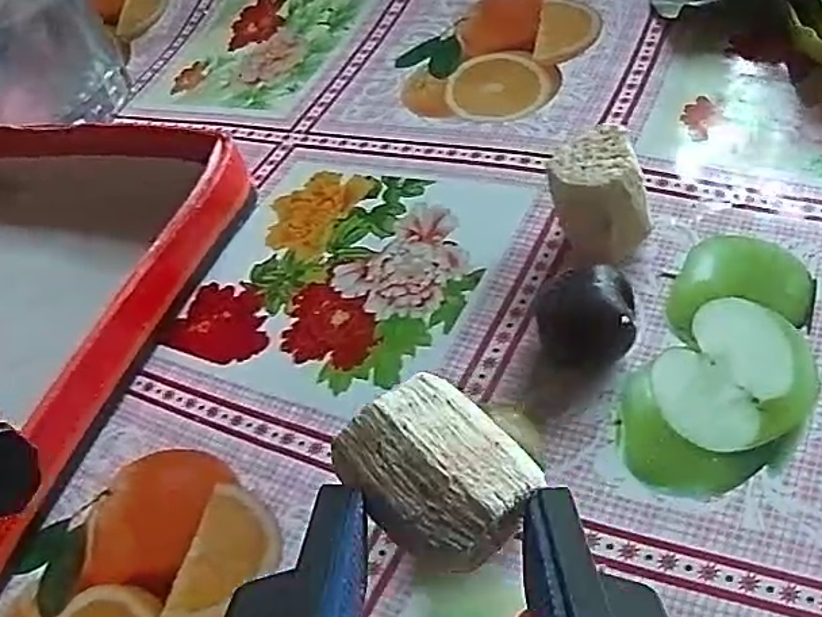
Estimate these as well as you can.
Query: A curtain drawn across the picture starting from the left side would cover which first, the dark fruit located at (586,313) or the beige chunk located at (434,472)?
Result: The beige chunk
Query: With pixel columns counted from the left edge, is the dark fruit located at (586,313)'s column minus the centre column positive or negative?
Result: Positive
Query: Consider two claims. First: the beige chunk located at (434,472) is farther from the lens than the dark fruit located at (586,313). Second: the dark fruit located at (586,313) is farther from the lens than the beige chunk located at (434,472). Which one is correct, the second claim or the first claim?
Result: The second claim
